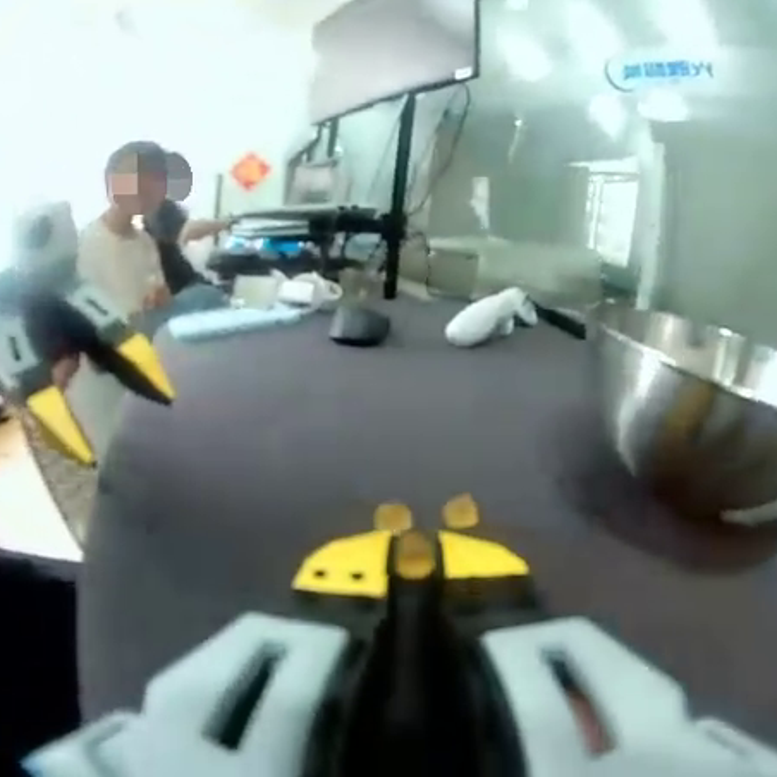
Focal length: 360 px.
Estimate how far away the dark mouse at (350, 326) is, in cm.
39.7
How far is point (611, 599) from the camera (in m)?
0.111
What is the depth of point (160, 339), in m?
0.349
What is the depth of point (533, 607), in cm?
6.3
